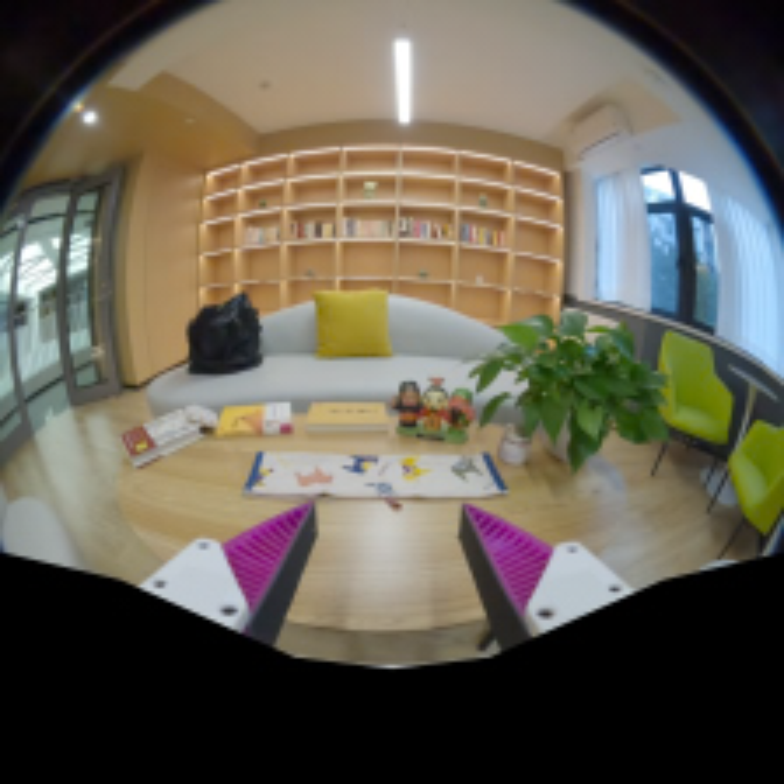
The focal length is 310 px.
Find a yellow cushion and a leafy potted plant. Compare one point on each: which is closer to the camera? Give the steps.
Yellow cushion: pixel (351, 323), depth: about 156.9 cm
Leafy potted plant: pixel (572, 379), depth: about 49.2 cm
Compare the depths: 49.2 < 156.9
Closer to the camera: leafy potted plant
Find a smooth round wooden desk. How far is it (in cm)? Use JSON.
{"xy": [369, 554], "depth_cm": 39.6}
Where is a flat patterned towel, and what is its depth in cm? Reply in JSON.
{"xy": [369, 474], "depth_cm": 57.8}
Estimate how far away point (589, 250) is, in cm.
243.0
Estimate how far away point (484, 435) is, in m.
0.752
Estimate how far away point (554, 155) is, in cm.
213.0
